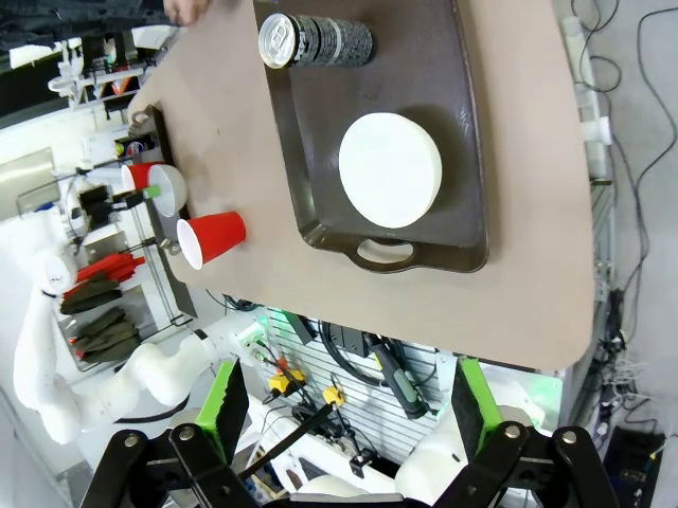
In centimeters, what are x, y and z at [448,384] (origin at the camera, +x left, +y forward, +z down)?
(-19.9, 69.0, 23.3)

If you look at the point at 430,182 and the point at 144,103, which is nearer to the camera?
the point at 430,182

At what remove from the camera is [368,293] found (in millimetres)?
532

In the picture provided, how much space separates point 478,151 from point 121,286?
4.951 metres

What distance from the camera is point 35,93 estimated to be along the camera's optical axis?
10.272 ft

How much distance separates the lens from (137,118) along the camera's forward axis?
93.1 centimetres

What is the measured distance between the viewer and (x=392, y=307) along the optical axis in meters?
0.506

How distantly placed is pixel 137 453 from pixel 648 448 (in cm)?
166.8

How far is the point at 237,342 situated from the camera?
1099mm

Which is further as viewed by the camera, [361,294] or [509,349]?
[361,294]

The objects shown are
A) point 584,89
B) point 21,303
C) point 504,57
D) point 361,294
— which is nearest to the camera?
point 504,57

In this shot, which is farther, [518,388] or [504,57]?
[518,388]

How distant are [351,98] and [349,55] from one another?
0.075 metres

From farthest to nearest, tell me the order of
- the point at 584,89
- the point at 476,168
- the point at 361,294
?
the point at 584,89 → the point at 361,294 → the point at 476,168

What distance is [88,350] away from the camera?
371.2 cm

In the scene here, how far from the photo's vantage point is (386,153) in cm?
34.8

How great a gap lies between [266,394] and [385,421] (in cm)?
67.9

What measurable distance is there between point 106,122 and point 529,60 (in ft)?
15.868

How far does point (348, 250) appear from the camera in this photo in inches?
19.53

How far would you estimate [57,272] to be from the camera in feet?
2.054

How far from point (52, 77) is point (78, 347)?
3229 millimetres

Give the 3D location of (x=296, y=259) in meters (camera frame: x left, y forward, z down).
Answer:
(0.079, 0.629, -0.004)

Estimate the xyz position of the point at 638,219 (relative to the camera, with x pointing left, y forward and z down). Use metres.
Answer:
(-0.910, 0.942, -0.132)
